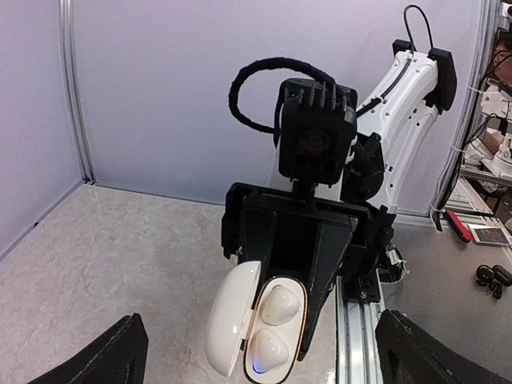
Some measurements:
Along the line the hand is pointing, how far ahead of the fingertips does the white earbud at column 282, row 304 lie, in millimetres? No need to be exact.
19 millimeters

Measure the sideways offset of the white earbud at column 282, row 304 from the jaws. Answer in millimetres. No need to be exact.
right: 10 millimeters

